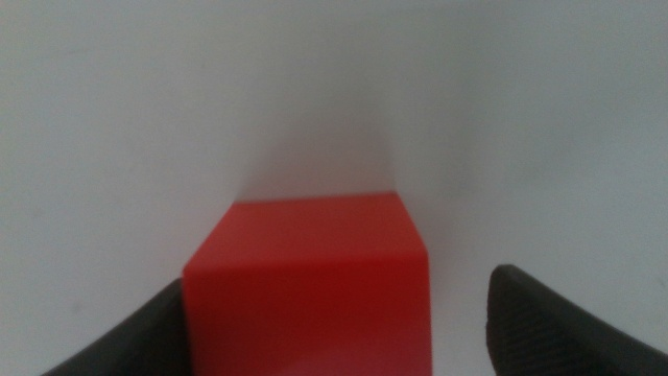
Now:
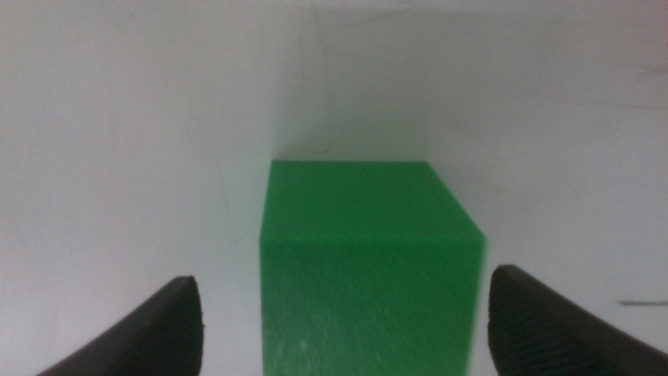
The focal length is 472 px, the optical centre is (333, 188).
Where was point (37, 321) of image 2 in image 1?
out of view
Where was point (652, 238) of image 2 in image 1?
out of view
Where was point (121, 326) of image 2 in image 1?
on the gripper
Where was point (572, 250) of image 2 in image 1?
out of view
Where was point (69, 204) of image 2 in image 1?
out of view
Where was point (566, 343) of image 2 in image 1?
on the gripper
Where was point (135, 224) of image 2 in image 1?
out of view
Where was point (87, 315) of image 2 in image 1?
out of view
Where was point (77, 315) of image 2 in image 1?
out of view
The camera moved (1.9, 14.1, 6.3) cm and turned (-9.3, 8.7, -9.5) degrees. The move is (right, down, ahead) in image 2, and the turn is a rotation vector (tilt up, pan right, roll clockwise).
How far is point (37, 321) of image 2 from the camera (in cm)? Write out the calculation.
Match in image 1: out of view, so can't triangulate
Depth by eye ≈ 16.3 cm
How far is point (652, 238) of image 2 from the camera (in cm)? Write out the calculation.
Match in image 1: out of view, so can't triangulate
Depth by eye ≈ 16.9 cm
